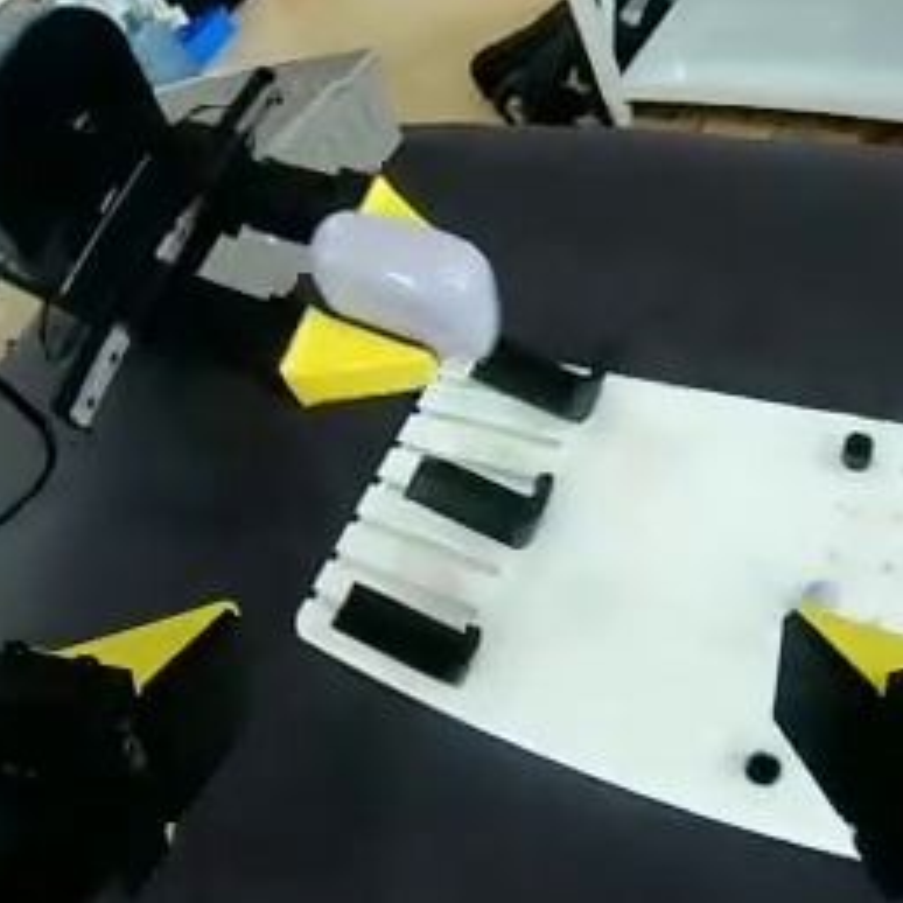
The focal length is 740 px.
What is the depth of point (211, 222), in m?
0.223
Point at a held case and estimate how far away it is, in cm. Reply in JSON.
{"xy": [407, 281], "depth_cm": 18.1}
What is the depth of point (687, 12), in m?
1.716
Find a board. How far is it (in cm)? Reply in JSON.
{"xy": [666, 561], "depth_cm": 26.4}
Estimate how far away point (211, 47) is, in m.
3.340
